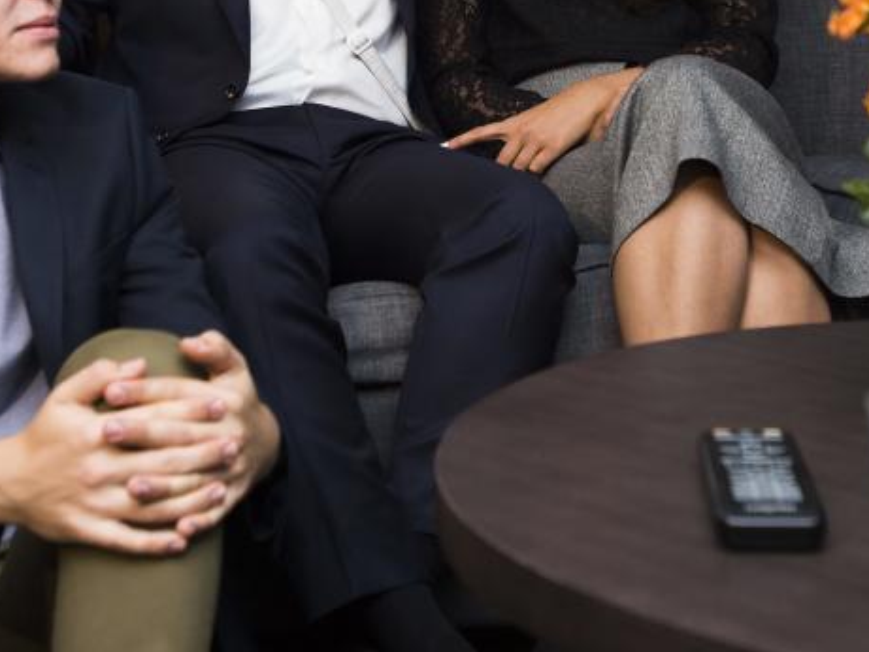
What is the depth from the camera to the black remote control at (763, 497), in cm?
115.3
